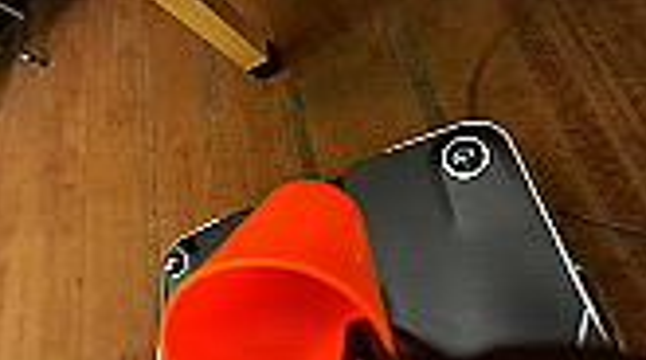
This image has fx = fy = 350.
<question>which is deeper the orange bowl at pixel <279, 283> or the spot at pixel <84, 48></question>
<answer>spot at pixel <84, 48></answer>
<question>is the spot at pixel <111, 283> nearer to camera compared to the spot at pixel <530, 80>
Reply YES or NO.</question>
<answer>NO</answer>
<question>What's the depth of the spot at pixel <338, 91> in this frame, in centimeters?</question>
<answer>90.9</answer>
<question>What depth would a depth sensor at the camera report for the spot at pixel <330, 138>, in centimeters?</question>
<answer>89.2</answer>
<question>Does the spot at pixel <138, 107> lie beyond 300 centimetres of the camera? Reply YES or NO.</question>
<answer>NO</answer>
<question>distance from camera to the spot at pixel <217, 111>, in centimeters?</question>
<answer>113.4</answer>
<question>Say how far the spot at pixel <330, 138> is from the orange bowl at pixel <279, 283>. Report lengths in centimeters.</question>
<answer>74.4</answer>
